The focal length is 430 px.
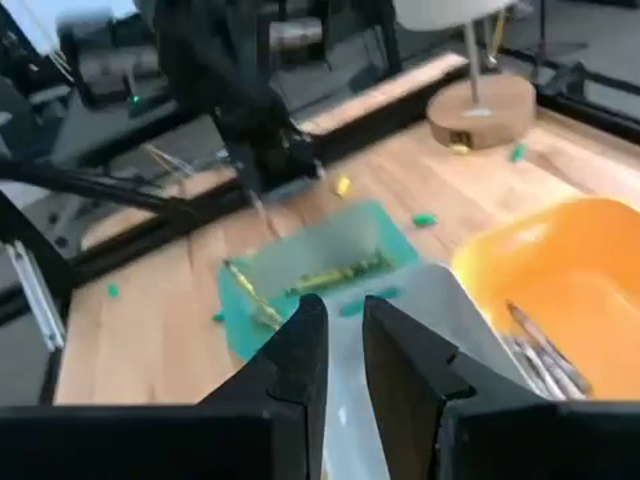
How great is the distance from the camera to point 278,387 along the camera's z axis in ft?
0.20

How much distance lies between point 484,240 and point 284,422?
0.35m

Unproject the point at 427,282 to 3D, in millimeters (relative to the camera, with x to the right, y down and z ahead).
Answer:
(88, 35, 360)

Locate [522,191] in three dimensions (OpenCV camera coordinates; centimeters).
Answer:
(23.0, -5.6, 49.9)

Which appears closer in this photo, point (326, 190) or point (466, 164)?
point (466, 164)

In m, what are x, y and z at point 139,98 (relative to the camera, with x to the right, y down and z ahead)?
(-0.126, -0.099, 0.297)

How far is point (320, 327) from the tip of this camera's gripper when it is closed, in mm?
25

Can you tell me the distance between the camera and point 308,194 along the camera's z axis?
63.1 cm

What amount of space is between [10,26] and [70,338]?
9.522 ft

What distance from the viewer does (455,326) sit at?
0.37 meters

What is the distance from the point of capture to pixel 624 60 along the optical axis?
7.109 ft

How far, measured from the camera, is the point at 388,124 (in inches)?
26.83

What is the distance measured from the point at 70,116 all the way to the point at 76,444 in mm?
1337

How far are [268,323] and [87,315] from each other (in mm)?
293

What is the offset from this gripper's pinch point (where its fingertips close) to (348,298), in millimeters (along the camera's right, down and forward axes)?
(16, 29, 251)

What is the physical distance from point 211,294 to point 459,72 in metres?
0.54

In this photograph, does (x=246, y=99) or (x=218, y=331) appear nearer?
(x=246, y=99)

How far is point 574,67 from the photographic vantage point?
0.60 m

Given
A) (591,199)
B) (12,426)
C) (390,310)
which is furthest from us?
(591,199)

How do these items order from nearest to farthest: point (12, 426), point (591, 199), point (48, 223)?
point (12, 426) < point (591, 199) < point (48, 223)

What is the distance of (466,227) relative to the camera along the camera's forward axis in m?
0.48

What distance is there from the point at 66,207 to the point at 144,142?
2286mm

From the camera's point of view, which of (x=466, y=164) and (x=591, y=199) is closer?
(x=591, y=199)

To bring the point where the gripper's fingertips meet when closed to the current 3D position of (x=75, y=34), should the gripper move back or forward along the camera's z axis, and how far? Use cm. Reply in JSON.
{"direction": "forward", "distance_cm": 14.9}

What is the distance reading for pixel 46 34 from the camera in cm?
249.3

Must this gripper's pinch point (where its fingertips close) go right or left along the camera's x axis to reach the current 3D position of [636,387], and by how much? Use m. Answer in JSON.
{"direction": "right", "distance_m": 0.217}

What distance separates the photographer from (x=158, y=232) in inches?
25.70
